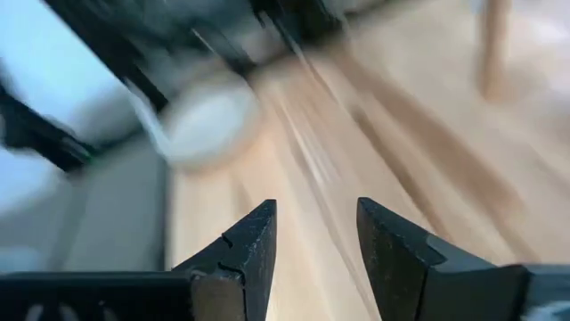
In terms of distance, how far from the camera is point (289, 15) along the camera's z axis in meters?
0.572

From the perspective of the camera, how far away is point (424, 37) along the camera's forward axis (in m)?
0.496

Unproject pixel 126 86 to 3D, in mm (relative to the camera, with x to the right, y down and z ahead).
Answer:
(-313, -144, 547)

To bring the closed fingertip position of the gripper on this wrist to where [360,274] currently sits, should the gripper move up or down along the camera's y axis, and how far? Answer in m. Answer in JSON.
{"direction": "down", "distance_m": 0.096}

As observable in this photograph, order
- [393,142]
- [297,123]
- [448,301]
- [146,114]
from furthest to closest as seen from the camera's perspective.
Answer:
[146,114] > [297,123] > [393,142] > [448,301]

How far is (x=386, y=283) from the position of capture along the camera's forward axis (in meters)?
0.080

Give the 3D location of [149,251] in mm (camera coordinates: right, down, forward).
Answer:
(-213, 133, 432)

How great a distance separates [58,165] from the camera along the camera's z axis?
0.643 meters

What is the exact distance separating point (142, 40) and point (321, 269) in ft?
1.630

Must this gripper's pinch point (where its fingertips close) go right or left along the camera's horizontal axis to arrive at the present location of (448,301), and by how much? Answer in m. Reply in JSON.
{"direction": "right", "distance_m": 0.019}

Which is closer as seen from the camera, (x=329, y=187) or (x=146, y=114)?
(x=329, y=187)

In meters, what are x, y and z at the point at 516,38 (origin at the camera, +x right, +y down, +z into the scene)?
(0.325, -0.178, 0.412)

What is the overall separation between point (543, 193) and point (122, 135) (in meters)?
0.760

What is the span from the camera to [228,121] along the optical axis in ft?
1.872

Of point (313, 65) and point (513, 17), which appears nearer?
point (513, 17)

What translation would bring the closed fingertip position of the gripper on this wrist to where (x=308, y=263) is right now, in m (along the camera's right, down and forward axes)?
(0.010, 0.095, 0.215)

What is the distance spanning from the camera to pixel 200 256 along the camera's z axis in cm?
6.4

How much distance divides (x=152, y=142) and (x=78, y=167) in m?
0.197

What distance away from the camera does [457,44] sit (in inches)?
17.86

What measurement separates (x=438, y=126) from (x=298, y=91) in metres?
0.259

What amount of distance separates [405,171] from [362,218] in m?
0.277

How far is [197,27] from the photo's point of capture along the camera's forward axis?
0.843 metres

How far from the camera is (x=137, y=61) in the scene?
1.747 ft

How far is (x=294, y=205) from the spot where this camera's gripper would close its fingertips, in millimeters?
276

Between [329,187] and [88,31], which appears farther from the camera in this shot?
[88,31]

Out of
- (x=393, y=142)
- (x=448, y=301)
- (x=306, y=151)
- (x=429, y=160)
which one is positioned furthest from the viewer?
(x=306, y=151)

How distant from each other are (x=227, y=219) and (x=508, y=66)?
17.31 inches
